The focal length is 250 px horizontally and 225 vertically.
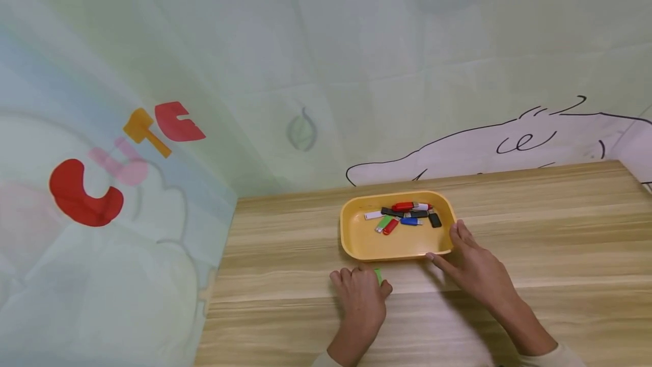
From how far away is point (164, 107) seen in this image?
452 millimetres

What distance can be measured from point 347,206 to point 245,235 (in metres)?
0.276

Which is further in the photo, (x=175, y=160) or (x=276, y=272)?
(x=276, y=272)

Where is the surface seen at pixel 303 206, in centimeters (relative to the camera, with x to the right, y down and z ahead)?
(-8.7, 6.8, 67.1)

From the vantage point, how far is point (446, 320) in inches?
18.50

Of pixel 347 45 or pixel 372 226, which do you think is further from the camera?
pixel 372 226

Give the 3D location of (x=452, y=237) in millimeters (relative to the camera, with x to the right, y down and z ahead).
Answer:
(228, 116, 489)

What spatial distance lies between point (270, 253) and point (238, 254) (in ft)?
0.270

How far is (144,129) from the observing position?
437 millimetres

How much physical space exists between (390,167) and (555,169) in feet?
1.354

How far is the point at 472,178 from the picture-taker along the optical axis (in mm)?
653

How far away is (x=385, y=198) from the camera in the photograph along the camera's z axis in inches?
24.24

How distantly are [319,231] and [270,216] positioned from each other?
144 mm

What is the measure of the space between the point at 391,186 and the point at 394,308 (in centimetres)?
32.4

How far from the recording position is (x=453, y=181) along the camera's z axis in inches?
25.93

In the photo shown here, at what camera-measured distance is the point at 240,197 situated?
0.707m

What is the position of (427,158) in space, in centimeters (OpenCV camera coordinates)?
(22.2, -6.7, 60.6)

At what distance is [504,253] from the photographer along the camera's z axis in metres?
0.525

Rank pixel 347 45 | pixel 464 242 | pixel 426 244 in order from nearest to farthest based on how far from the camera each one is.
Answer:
pixel 347 45
pixel 464 242
pixel 426 244

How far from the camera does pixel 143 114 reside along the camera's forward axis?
0.433 meters

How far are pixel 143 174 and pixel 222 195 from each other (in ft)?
0.704

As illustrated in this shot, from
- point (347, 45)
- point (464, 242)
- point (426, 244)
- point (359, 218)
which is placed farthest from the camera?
point (359, 218)
